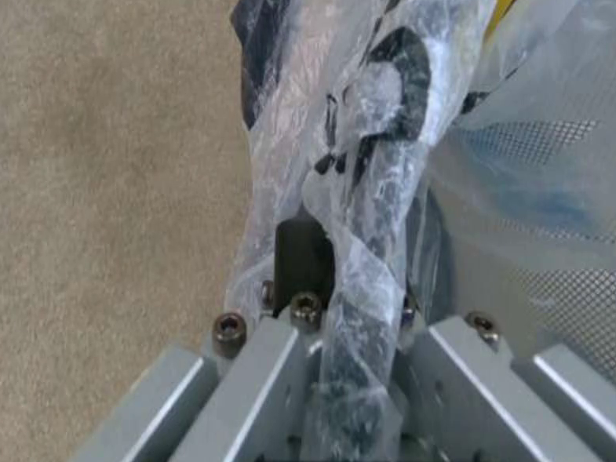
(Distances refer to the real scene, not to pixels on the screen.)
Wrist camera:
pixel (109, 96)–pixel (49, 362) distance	22.1 cm
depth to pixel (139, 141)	41.5 cm
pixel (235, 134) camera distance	43.9 cm
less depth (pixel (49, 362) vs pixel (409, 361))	pixel (409, 361)
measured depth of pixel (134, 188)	40.8 cm
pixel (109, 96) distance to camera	41.2 cm
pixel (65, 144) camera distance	39.7 cm
